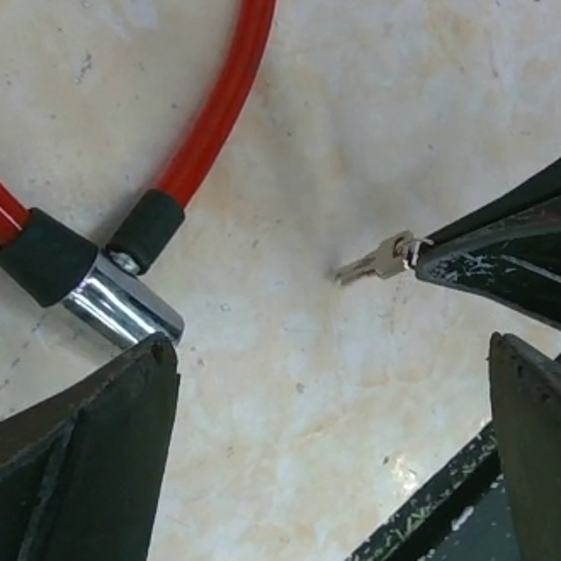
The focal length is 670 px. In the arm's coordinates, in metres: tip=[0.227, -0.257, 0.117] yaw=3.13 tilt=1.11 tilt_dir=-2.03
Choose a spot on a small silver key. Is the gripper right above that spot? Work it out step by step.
Small silver key: at (395, 255)
Going straight down, the gripper lands at: (136, 337)
Error right in the image ≈ 0.092 m
Error up in the image ≈ 0.031 m
Image right, in the arm's axes = (cos(yaw), sin(yaw)) = (cos(3.13), sin(3.13)) = (-1.000, 0.012)
Image up, in the arm's axes = (-sin(yaw), cos(yaw)) = (-0.012, -1.000)
Move = error right × image right + error up × image up = 0.092 × (-1.000, 0.012) + 0.031 × (-0.012, -1.000) = (-0.092, -0.030) m
New position = tip + move = (0.227, -0.257) + (-0.092, -0.030) = (0.135, -0.287) m
Distance to move = √((-0.092)² + (-0.030)²) = 0.097 m
Lined up (within 0.02 m)? 0.097 ≥ 0.02, so no
